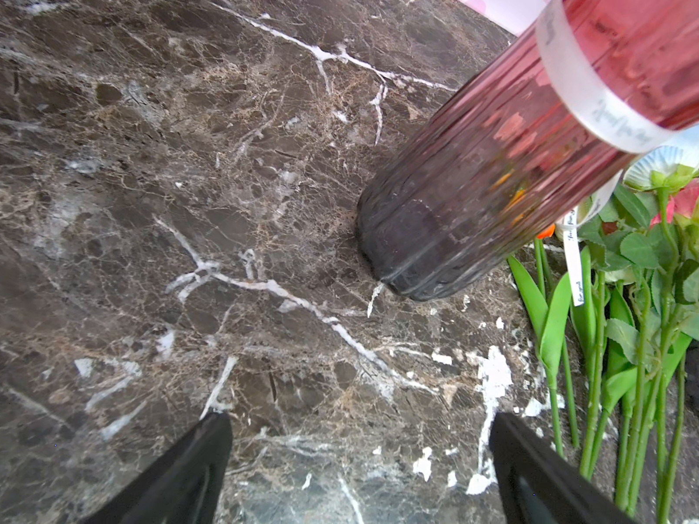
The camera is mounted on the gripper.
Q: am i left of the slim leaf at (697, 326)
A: yes
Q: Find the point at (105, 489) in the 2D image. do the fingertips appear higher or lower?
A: In the 2D image, the fingertips appear higher than the point at (105, 489).
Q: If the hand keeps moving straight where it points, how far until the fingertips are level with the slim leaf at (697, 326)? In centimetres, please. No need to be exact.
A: Estimated 17 cm.
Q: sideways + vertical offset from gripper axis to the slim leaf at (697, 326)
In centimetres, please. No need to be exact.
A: It's 34 cm to the right and 10 cm down.
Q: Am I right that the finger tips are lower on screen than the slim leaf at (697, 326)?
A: Yes.
